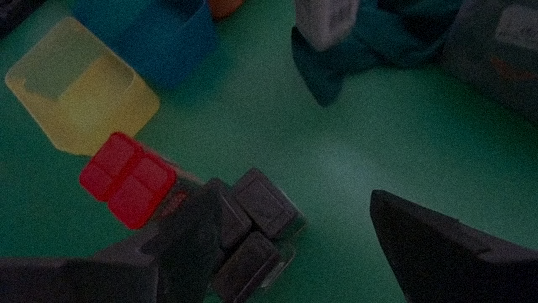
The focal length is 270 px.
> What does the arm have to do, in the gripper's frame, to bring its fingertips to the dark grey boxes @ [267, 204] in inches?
left: 0.5; down: 2.5; forward: 4.0
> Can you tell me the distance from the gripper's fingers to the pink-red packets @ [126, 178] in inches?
8.5
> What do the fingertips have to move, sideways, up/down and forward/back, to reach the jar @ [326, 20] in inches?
right: 1.4; up: 3.1; forward: 5.9
